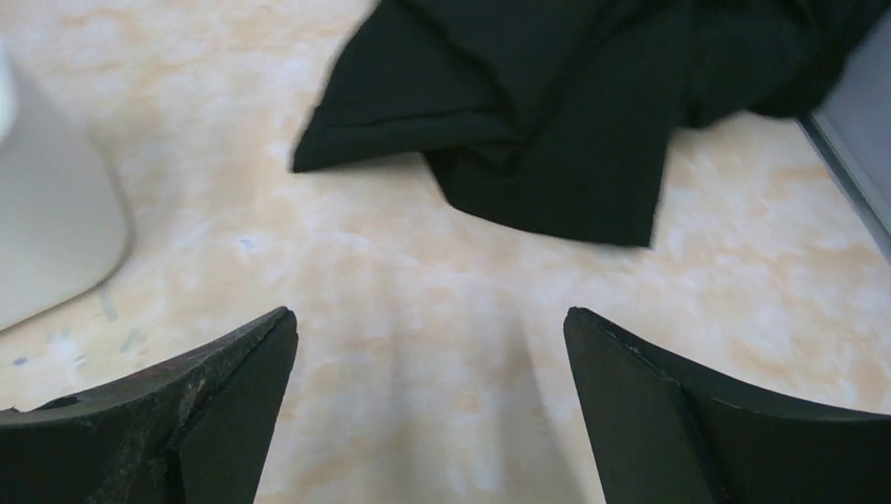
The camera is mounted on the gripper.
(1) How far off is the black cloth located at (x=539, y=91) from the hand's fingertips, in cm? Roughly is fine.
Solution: 10 centimetres
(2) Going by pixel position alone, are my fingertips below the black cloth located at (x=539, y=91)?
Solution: yes
